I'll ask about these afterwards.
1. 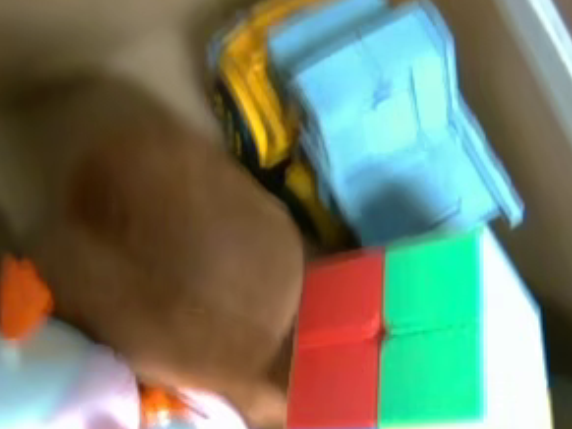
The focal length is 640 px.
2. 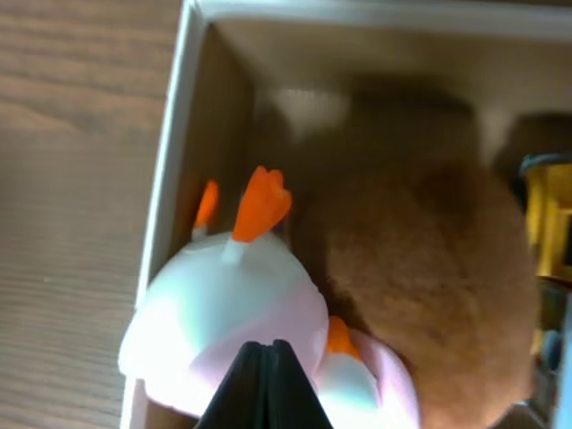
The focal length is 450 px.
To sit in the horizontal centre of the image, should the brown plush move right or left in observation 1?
right
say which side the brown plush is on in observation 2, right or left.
right
